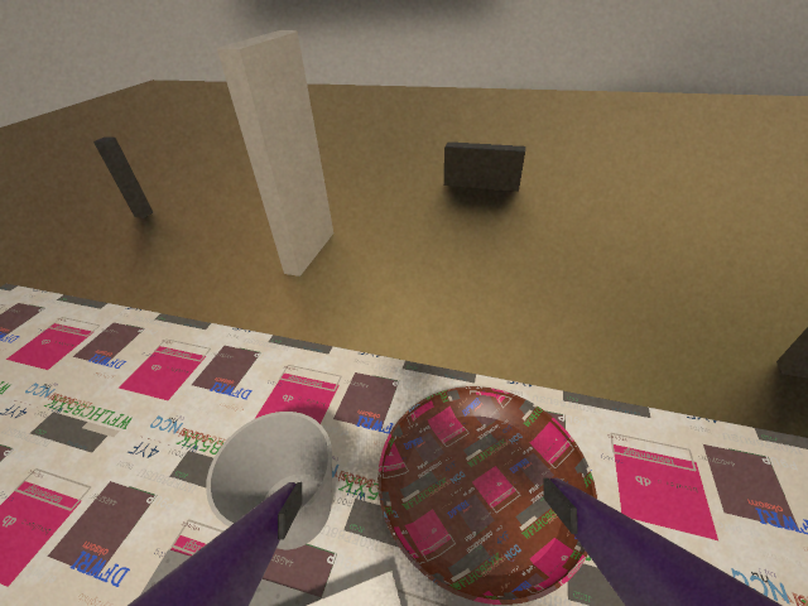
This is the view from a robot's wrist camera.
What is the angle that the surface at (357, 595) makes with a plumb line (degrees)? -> 90
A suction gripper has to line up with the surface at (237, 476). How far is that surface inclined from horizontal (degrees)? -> 80
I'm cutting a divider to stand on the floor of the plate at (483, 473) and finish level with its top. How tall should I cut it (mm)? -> 20
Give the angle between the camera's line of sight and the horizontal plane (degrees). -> 41
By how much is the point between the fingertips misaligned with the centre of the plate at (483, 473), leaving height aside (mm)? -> 101
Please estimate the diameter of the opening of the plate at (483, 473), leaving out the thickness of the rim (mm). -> 177
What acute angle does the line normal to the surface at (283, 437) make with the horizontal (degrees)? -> 10
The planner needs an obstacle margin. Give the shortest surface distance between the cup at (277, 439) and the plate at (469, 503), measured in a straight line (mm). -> 39
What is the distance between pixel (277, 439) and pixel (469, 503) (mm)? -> 175
